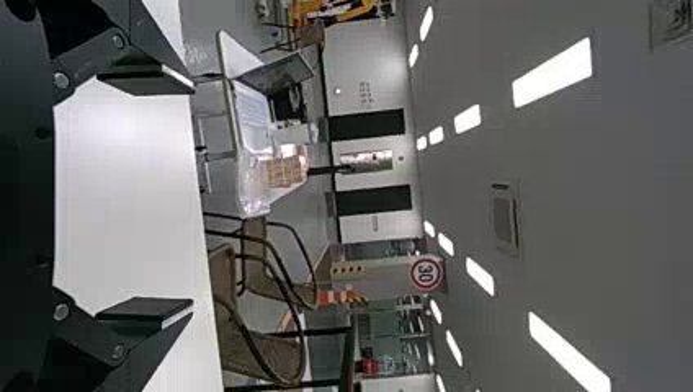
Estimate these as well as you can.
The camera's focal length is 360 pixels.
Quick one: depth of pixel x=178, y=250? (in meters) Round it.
approx. 0.5 metres
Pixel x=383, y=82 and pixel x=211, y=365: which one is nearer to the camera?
pixel x=211, y=365
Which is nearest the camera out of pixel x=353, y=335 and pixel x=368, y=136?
pixel x=353, y=335
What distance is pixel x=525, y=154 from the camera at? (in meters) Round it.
approx. 3.5 metres
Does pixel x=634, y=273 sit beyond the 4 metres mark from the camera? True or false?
false
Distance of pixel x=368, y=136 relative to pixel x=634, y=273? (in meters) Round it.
approx. 8.4 metres
